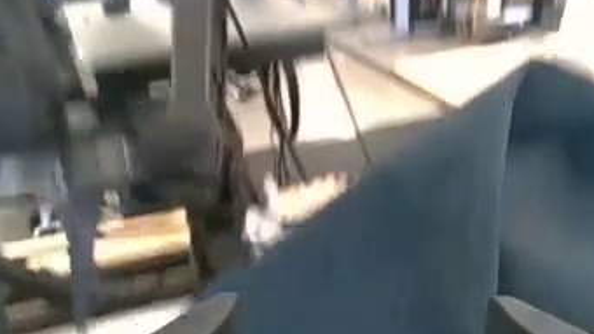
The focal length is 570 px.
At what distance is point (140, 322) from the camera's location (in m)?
0.547

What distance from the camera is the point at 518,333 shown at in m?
0.087

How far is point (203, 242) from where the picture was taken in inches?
21.88

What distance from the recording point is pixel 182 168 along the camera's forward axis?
30.0 centimetres

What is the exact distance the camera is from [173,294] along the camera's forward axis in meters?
0.555

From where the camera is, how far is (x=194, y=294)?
21.80 inches

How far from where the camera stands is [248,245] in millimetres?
564

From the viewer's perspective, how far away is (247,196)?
0.559 m
